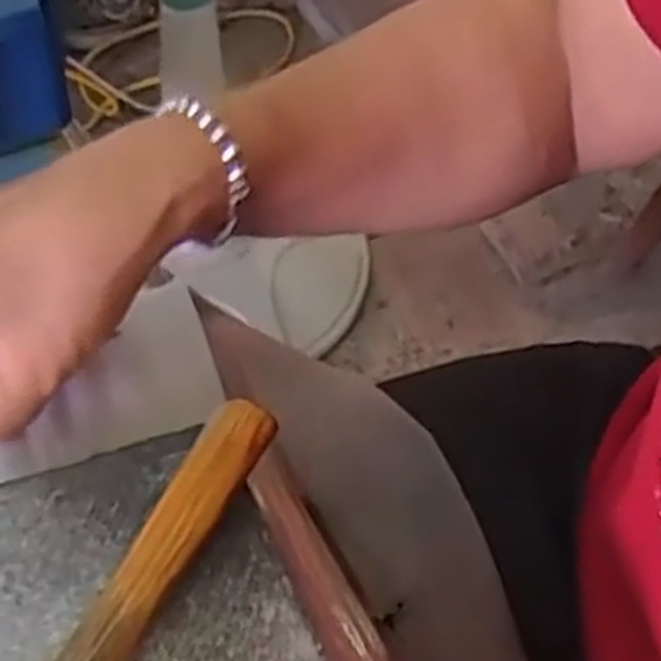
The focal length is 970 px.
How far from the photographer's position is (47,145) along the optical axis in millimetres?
470

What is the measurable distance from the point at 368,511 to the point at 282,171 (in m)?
0.173

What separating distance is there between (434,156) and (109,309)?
13.4 cm

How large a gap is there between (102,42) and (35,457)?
118.6 cm

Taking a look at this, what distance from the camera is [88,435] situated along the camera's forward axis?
0.375 m

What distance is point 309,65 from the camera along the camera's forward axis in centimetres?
34.4

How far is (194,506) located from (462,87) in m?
0.182

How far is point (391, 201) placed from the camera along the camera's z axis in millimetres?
377

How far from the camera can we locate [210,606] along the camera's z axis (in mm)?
276

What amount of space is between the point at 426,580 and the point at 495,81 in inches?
7.94

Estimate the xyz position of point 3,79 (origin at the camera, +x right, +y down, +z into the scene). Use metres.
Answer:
(-0.140, -0.106, 0.424)

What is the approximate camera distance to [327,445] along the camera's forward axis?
47.0 cm

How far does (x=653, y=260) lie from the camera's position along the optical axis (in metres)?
1.185

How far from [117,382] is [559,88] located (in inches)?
8.06

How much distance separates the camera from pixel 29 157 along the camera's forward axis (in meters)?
0.468

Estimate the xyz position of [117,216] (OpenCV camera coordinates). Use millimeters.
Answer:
(-68, -35, 311)

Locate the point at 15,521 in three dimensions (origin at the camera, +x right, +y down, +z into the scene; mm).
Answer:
(-97, 59, 290)

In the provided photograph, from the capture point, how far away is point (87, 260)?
0.308 m
